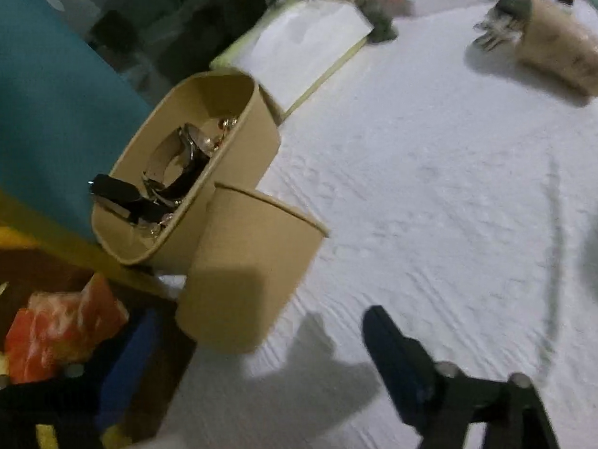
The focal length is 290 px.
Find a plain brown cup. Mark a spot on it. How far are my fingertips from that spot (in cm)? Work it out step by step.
Where the fingertips would meet: pixel (258, 306), depth ~ 13.1 cm
Plain brown cup: pixel (248, 266), depth ~ 14.8 cm
Forward = object depth - fingertip depth = 14.8 - 13.1 = 1.7 cm
Right of the fingertips ~ -0.5 cm
Down from the fingertips ~ -1.6 cm
Total distance = sqrt(forward**2 + right**2 + down**2) = sqrt(1.7**2 + (-0.5)**2 + (-1.6)**2) = 2.4 cm
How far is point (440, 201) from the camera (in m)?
0.16
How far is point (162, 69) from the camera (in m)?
0.62
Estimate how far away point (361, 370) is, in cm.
14.4
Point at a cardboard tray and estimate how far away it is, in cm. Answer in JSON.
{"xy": [240, 151], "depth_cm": 19.9}
